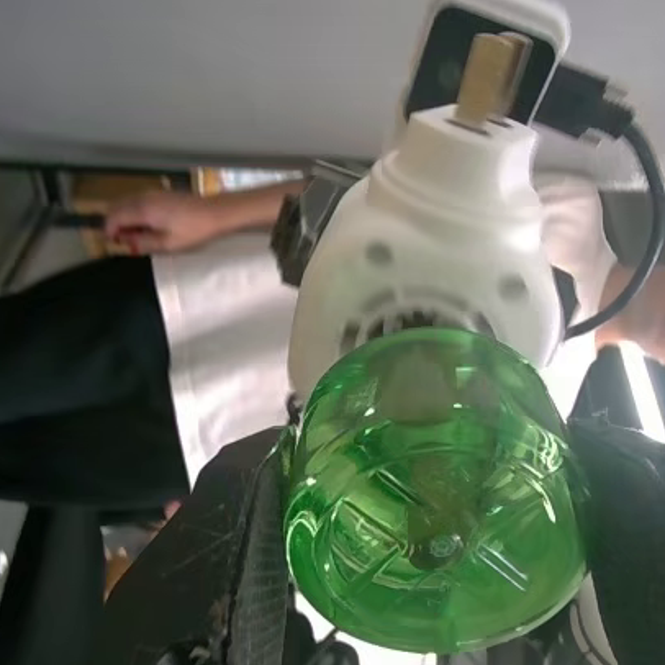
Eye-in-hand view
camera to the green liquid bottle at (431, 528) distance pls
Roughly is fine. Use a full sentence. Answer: The green liquid bottle at (431, 528) has a depth from the camera of 4 inches.
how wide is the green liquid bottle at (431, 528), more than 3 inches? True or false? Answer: False
